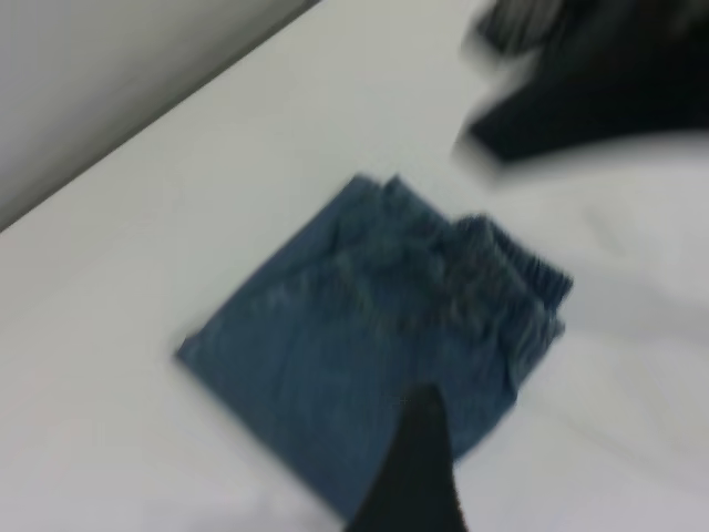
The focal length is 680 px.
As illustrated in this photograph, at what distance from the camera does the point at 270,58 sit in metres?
0.541

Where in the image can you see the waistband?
(521, 277)

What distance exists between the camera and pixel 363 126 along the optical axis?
20.36 inches

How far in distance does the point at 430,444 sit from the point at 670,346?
413 millimetres

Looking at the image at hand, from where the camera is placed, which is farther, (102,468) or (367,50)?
(367,50)

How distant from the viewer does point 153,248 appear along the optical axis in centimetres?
45.1

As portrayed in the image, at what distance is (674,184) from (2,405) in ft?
1.602

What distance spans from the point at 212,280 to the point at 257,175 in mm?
89

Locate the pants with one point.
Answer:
[356,356]

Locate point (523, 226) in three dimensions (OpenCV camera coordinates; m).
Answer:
(0.116, -0.034, 0.491)

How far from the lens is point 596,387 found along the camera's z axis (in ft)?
1.458

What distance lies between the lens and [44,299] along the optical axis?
0.429m

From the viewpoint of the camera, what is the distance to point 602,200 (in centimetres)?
51.1

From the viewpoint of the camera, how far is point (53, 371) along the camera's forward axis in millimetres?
411

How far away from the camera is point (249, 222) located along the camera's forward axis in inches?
18.39

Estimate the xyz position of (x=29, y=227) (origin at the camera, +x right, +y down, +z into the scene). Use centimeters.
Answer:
(-21.9, -3.0, 45.1)

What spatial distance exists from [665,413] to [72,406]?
1.208ft
